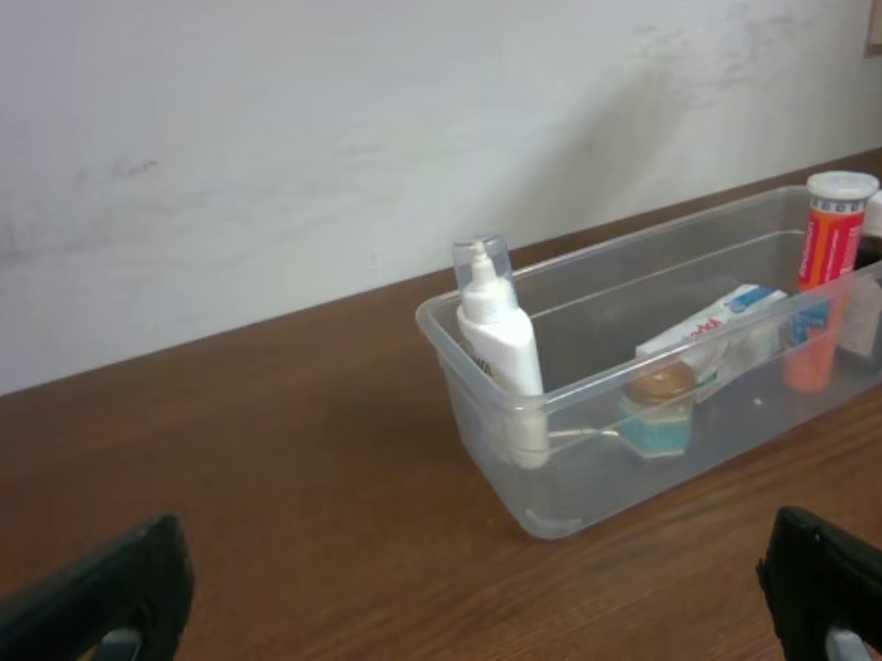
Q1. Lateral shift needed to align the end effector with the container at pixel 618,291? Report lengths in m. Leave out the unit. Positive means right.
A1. 0.094

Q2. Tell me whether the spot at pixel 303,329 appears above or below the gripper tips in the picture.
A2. above

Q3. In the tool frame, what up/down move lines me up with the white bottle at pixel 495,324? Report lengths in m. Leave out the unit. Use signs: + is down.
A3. 0.065

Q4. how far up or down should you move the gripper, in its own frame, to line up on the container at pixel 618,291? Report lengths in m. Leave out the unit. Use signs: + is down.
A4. 0.085

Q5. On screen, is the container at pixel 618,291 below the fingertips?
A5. no

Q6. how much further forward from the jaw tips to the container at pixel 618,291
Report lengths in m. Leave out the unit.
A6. 0.314

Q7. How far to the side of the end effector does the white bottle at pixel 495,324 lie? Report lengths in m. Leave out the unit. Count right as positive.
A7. 0.007

